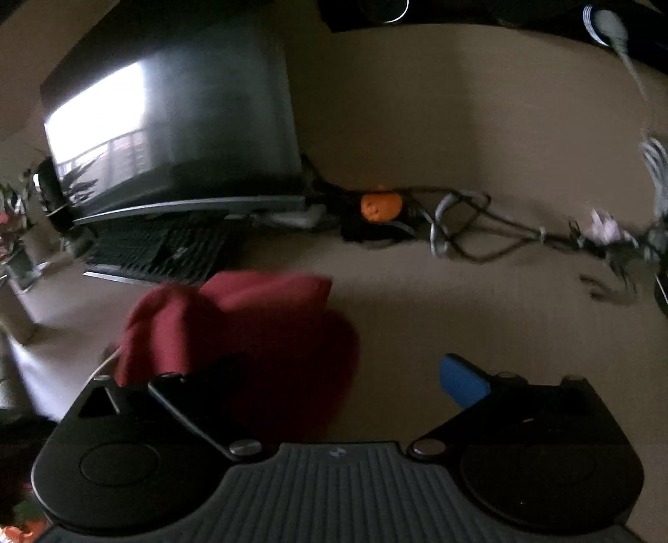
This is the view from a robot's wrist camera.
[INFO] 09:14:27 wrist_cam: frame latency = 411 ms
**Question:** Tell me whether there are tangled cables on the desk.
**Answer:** Yes, there are.

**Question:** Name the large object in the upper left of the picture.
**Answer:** It is a monitor with a dark screen.

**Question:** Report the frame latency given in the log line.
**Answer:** The frame latency is 411 ms.

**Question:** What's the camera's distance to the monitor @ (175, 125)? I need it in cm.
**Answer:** The estimated depth of the monitor @ (175, 125) from the camera is 32.9 cm.

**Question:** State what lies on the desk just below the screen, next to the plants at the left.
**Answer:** A black keyboard

